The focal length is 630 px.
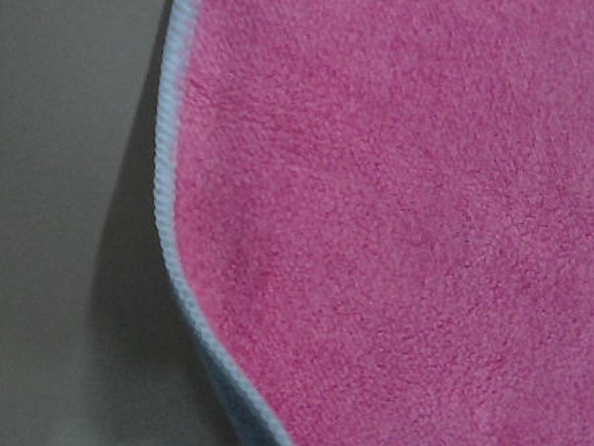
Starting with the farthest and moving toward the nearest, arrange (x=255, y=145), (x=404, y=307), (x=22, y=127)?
(x=404, y=307)
(x=255, y=145)
(x=22, y=127)

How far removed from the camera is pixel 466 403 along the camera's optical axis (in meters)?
0.20

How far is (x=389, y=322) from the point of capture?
187 millimetres

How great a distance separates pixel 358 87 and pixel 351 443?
10.1cm

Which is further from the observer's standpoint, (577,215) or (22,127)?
(577,215)

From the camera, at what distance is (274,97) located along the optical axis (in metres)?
0.17

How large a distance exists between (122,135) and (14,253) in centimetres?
3.9

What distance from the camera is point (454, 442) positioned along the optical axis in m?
0.20

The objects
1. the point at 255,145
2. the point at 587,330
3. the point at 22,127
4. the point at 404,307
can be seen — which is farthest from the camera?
the point at 587,330

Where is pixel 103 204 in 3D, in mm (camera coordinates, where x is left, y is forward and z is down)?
(49, 157, -5)

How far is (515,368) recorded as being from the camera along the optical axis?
202mm

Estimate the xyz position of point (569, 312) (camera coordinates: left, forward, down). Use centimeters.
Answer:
(-8.9, 21.2, 2.9)

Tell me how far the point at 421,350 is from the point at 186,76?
105 mm

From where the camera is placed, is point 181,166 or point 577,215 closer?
point 181,166

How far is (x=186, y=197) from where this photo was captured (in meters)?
0.16

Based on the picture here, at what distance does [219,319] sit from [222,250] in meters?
0.02

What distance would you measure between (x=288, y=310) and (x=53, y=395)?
64 mm

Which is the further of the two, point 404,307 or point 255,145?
point 404,307

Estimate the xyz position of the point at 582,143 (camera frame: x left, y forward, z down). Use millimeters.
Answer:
(-93, 210, -26)

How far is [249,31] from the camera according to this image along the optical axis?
0.545 ft

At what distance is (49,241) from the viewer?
15.3 centimetres

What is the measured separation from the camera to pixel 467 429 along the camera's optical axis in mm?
197

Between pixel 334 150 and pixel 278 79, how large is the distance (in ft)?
0.08
